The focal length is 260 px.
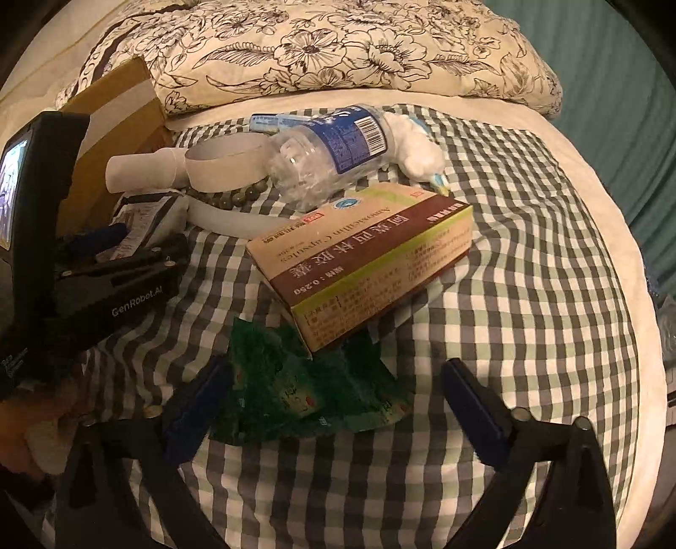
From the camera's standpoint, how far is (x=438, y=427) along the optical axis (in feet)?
0.364

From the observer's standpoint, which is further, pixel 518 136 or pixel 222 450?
pixel 518 136

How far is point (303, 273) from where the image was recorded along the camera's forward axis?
10.2 cm

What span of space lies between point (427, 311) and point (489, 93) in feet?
1.453

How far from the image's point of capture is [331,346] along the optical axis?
0.348 ft

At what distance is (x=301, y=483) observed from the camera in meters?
0.100

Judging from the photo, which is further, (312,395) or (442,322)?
(442,322)

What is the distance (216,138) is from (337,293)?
227 mm

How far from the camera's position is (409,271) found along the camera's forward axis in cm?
11.0

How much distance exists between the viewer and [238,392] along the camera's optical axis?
0.107 meters

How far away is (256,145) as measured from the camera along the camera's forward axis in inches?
8.70

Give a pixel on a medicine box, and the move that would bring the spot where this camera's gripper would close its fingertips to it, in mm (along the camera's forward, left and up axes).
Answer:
(363, 258), offset (-29, -9, 46)

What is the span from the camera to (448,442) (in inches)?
4.19

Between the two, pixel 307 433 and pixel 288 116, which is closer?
pixel 307 433

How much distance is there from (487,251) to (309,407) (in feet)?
0.448

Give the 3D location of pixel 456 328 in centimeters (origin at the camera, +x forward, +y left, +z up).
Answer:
(13.6, -6.8, -2.5)

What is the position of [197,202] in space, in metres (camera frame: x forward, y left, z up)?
(0.194, 0.120, 0.070)

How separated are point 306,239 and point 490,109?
0.405 m
